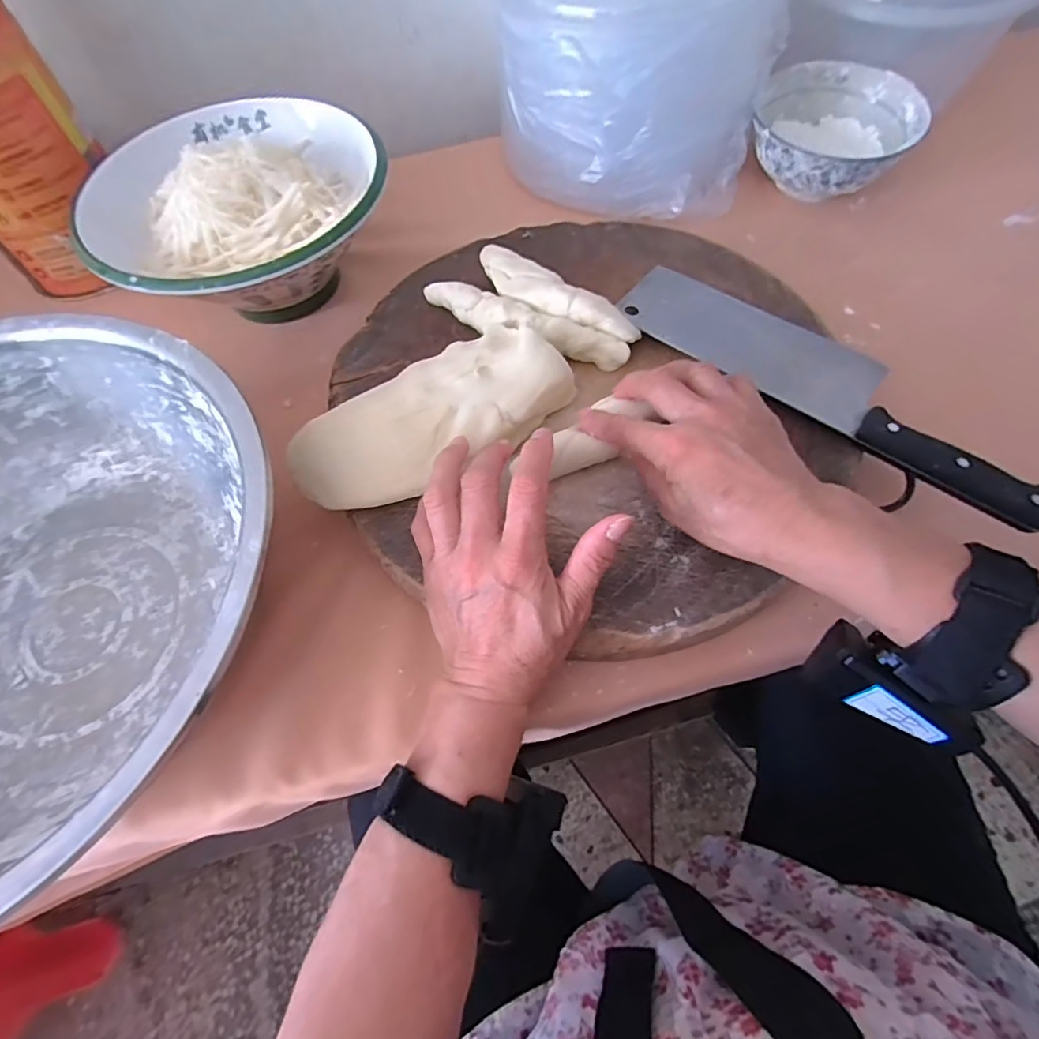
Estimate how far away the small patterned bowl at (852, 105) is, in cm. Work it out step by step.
Edge pixels: (752, 123), (931, 123)
True size ~ 16.4 cm
Size in pixels = 931 - 752 = 179 px
Focal length ~ 540 px
Distance = focal length * true size / size in pixels = 540 * 16.4 / 179 = 49.5 cm
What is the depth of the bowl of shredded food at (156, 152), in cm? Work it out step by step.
Edge pixels: (71, 210), (374, 210)
True size ~ 25.4 cm
Size in pixels = 374 - 71 = 303 px
Distance = focal length * true size / size in pixels = 540 * 25.4 / 303 = 45.3 cm
